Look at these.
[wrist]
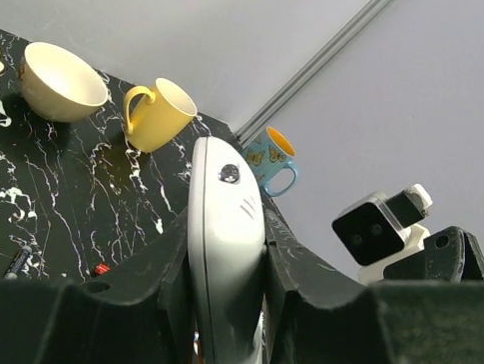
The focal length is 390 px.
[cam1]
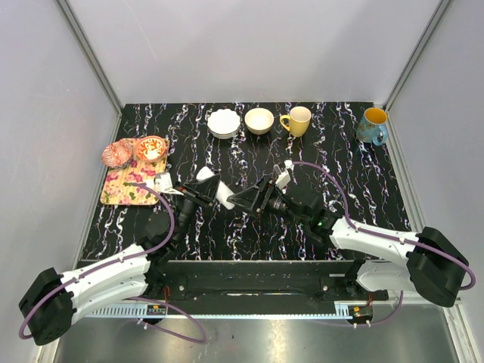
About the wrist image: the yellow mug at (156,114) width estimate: 11.9 cm
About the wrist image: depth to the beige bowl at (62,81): 53.7 cm
